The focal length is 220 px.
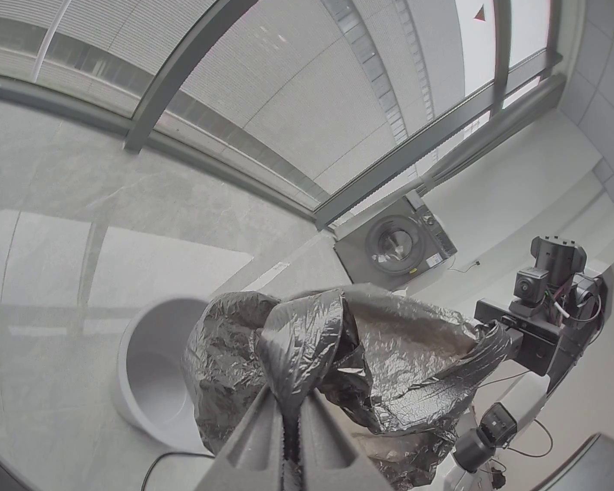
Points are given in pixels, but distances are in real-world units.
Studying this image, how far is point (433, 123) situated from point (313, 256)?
1.406 meters

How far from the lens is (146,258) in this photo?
0.524 m

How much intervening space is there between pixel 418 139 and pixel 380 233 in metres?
0.808

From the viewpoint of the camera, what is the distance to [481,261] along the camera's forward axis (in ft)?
5.914

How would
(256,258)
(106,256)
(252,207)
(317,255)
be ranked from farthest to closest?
(317,255), (252,207), (256,258), (106,256)

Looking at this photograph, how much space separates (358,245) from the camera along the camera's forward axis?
1.833 metres

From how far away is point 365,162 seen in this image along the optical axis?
1650 mm

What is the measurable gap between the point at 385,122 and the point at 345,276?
1162 millimetres

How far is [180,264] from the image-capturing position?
610mm

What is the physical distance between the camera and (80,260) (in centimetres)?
36.4

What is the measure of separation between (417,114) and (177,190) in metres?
1.595

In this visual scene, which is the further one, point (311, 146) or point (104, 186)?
point (311, 146)

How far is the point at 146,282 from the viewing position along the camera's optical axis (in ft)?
1.597

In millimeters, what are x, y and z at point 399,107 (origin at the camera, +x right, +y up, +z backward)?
(606, 892, -1284)

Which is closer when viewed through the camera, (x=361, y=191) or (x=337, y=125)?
(x=337, y=125)

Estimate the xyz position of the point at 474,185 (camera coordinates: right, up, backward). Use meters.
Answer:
(1.527, 0.568, -1.754)

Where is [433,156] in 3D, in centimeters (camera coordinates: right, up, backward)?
(113.3, 80.2, -179.9)

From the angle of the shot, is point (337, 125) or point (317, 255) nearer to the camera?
point (337, 125)

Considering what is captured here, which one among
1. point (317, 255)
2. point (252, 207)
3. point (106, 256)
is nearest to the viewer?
point (106, 256)

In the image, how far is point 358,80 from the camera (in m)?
1.009

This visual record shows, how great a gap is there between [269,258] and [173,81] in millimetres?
816

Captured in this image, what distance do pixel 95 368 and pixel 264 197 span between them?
122.1 cm

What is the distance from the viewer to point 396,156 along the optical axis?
1.654m
